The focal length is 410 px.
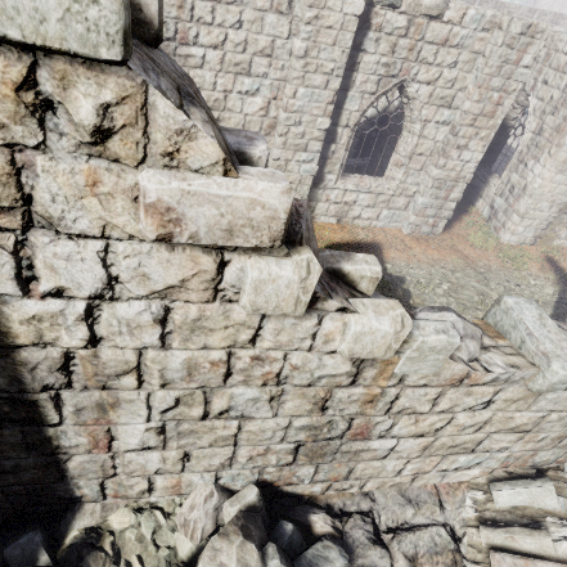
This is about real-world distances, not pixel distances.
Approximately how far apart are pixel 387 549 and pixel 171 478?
2347mm

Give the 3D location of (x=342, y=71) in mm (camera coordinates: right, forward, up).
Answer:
(1426, 10063, 5252)

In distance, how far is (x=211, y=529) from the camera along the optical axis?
12.4 ft

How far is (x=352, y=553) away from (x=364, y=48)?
10.5 meters

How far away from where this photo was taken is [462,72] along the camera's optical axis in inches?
434

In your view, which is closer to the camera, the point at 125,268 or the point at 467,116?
the point at 125,268

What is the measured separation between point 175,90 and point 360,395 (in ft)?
8.68

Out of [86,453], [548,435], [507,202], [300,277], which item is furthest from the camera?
[507,202]

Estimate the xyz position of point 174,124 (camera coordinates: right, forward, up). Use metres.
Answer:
(-0.47, 1.70, 0.68)

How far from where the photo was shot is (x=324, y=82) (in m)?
10.2

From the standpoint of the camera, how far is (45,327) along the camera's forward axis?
2279 millimetres

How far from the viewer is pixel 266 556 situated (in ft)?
11.4

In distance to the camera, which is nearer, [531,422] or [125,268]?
[125,268]

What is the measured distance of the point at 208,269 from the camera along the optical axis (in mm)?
2258

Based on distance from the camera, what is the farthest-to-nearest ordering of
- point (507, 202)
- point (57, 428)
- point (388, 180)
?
1. point (507, 202)
2. point (388, 180)
3. point (57, 428)

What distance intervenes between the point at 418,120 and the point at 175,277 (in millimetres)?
11354

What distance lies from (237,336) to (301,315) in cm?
45

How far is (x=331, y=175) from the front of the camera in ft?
40.5

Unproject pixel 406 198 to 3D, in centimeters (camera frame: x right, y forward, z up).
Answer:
(393, 1343, 277)

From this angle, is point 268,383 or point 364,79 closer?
point 268,383

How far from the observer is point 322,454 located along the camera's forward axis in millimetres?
3977

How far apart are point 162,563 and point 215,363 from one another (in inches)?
79.9

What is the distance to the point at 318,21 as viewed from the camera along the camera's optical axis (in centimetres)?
923
